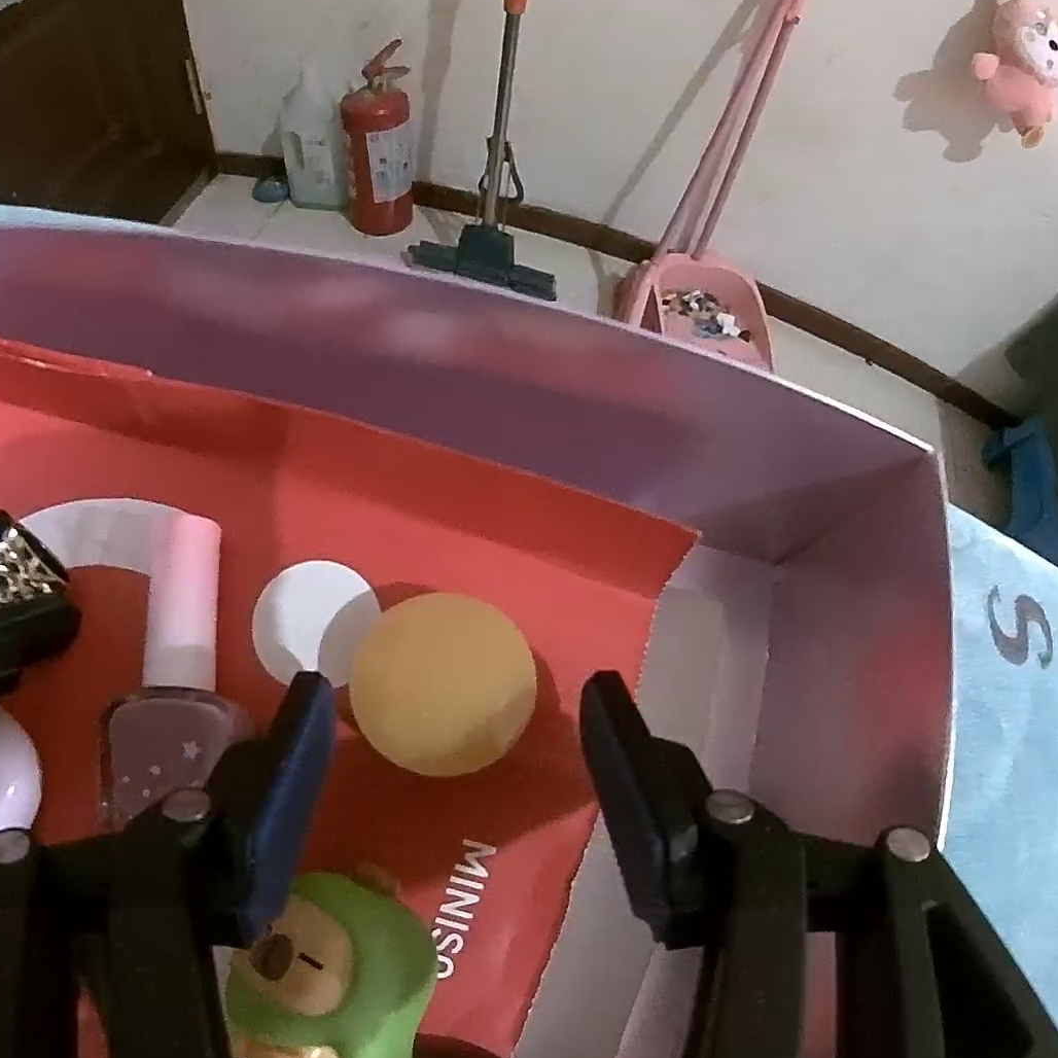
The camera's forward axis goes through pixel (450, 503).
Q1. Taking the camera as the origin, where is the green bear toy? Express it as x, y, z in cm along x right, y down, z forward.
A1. -2.1, 7.7, 8.6

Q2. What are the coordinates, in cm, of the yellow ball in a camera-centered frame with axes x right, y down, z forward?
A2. -0.2, 3.2, 12.5

